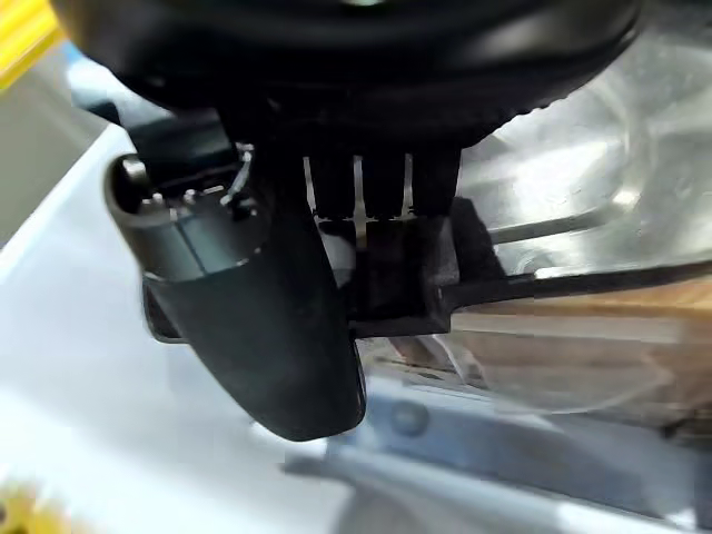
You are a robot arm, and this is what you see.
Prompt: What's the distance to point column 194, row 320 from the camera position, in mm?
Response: Around 63 mm.

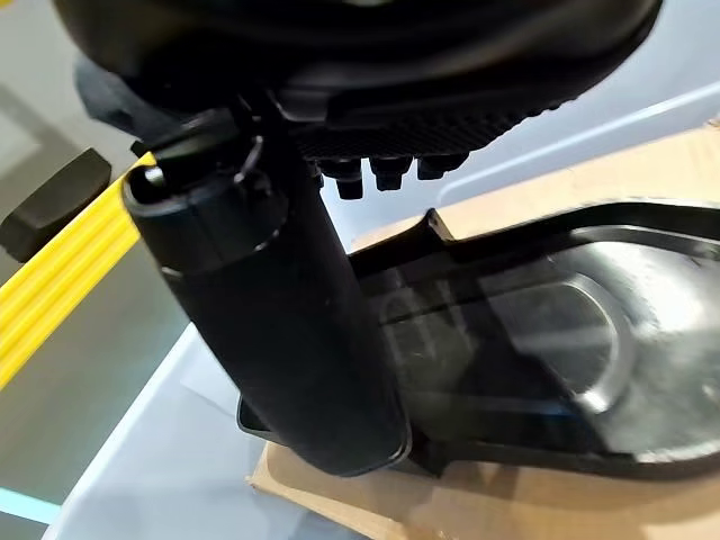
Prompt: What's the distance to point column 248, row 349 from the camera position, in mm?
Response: Around 67 mm.

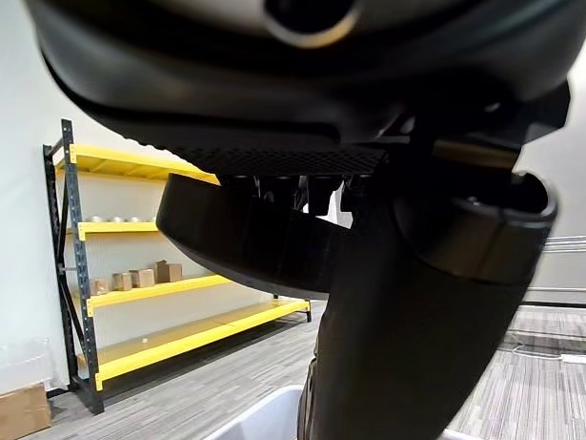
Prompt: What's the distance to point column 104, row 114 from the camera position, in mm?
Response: Around 60 mm.

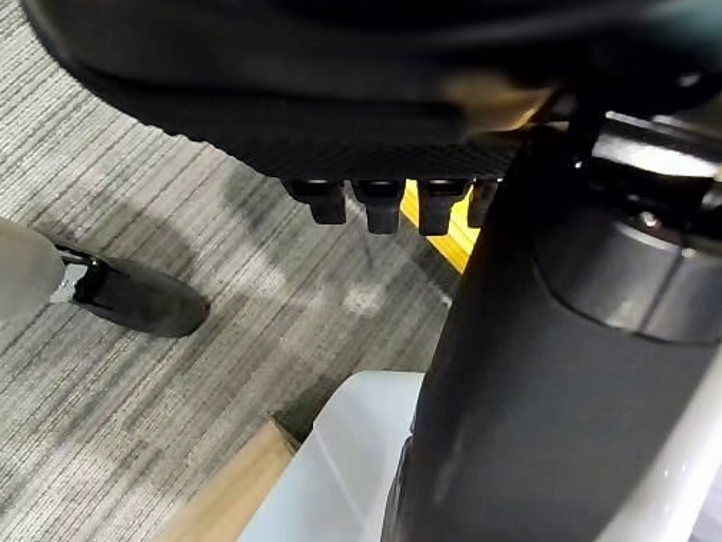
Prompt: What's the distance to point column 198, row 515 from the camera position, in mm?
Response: Around 521 mm.

